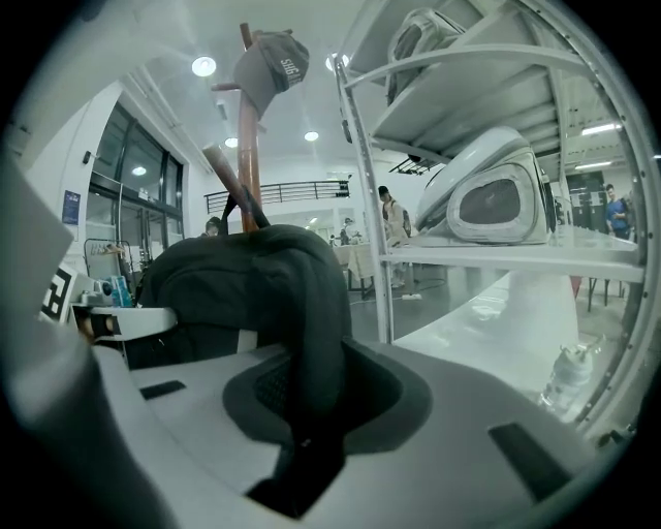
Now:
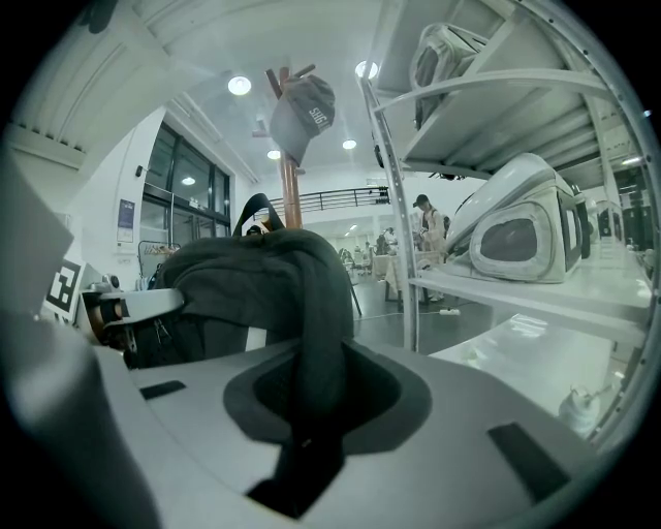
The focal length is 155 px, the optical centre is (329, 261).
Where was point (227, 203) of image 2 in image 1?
[179, 194]
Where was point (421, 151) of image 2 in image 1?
[391, 128]
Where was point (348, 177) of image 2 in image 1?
[309, 169]
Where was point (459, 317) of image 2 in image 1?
[420, 301]
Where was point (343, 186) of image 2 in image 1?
[303, 178]
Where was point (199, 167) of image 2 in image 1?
[152, 155]
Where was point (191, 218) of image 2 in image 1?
[140, 212]
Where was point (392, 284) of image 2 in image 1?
[355, 272]
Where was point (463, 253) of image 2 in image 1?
[438, 223]
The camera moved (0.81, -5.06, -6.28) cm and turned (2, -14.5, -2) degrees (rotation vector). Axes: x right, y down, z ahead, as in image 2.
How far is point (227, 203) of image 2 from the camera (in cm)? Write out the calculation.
In image 1: (179, 194)
Lens distortion: too large to triangulate
Depth by eye ≈ 473.6 cm
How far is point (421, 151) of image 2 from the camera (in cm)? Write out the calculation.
In image 1: (391, 128)
Lens distortion: too large to triangulate
Depth by eye ≈ 41.1 cm
